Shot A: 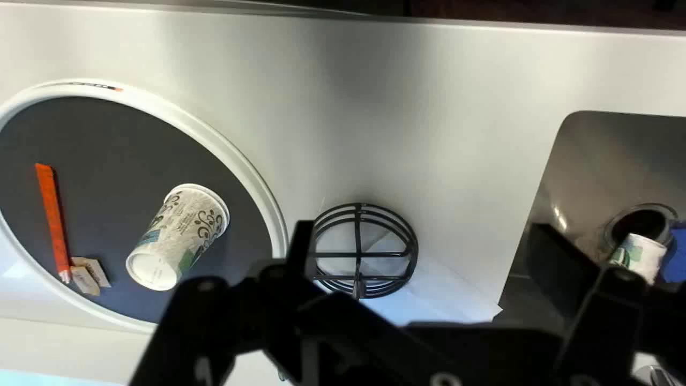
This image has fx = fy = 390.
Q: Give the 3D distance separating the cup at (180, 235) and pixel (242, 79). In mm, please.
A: 200 mm
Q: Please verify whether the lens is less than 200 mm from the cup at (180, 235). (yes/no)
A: no
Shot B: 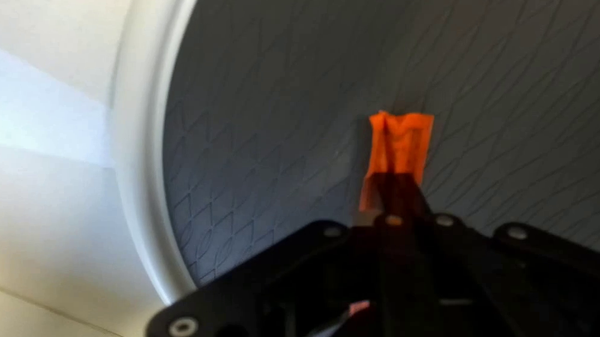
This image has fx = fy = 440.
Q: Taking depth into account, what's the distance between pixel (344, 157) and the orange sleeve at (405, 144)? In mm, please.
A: 24 mm
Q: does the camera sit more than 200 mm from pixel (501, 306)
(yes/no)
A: no
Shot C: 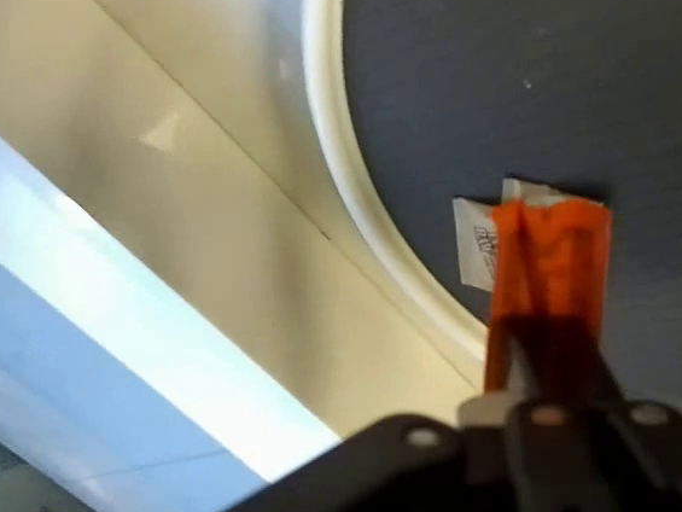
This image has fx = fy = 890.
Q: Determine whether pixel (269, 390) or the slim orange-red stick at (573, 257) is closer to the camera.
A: the slim orange-red stick at (573, 257)
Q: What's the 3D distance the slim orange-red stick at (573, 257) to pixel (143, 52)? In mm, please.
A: 370 mm
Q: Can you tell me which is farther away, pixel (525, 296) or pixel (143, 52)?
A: pixel (143, 52)
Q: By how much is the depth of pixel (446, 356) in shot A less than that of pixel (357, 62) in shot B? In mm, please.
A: 69 mm
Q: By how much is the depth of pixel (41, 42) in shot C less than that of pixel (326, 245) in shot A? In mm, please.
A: 124 mm
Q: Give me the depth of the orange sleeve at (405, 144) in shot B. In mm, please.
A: 159 mm
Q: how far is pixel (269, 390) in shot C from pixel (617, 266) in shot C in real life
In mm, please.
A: 201 mm
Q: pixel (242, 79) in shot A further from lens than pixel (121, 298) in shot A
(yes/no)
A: no
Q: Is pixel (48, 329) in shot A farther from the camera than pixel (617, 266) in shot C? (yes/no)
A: yes
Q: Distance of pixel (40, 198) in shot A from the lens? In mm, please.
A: 580 mm
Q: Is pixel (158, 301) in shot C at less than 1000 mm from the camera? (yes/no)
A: yes
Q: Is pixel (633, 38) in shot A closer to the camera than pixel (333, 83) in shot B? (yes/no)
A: no
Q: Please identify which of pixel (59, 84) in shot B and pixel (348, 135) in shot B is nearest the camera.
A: pixel (348, 135) in shot B
